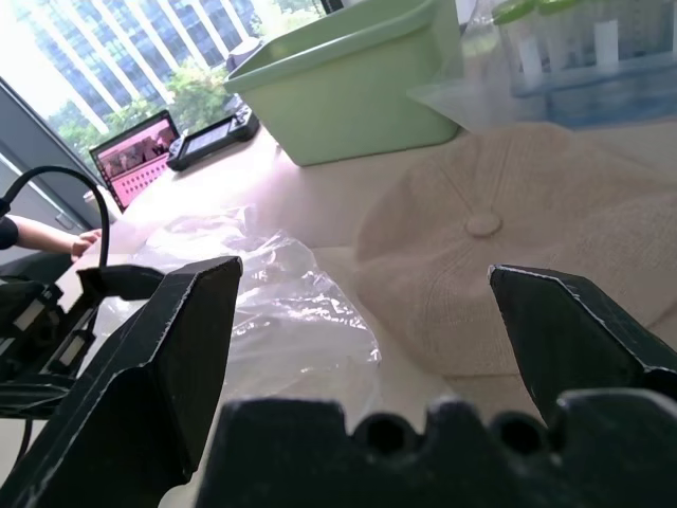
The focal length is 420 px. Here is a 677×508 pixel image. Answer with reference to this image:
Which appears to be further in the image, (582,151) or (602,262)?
(582,151)

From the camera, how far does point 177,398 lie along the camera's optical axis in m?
0.063

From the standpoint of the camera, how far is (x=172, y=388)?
62 mm

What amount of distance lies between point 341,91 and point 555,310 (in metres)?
0.336

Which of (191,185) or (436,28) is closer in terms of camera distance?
(436,28)

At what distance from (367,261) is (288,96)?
0.223 m

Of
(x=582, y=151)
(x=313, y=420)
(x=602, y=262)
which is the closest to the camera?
(x=313, y=420)

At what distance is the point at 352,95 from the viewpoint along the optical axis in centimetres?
37.0

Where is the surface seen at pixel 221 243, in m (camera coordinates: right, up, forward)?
(-0.113, 0.010, 0.427)

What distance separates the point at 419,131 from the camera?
37.1 centimetres

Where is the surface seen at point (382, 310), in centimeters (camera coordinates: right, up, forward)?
(2.7, -3.1, 23.0)

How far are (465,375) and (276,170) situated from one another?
0.403 meters

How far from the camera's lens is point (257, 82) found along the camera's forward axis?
0.412 metres

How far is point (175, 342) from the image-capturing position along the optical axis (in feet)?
0.209

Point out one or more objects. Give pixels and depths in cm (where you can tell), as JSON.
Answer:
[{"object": "bag", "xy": [275, 306]}, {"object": "cap", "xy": [509, 243], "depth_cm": 22.4}]

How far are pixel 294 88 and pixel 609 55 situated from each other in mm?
256

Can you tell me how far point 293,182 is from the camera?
18.82 inches

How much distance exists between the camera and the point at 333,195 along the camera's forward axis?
40.5 centimetres
